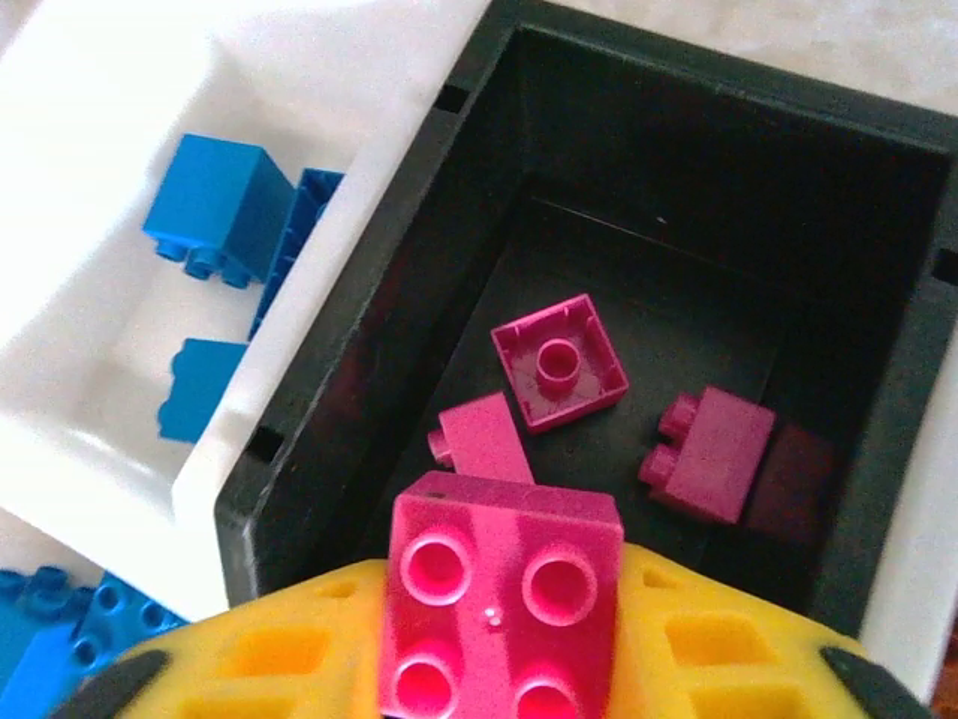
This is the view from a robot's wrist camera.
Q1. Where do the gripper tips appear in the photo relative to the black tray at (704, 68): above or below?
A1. In the photo, the gripper tips are below the black tray at (704, 68).

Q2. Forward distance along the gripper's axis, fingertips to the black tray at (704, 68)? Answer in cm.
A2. About 8.1 cm.

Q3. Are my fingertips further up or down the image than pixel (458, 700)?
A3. The fingertips are further up in the image.

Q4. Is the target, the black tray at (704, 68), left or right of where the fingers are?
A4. Going by the photo, right.

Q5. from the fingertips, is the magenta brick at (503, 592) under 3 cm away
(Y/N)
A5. Y

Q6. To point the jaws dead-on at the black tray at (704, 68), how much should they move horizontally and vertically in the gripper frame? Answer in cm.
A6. Move the gripper 5.1 cm to the right and 7.6 cm up.

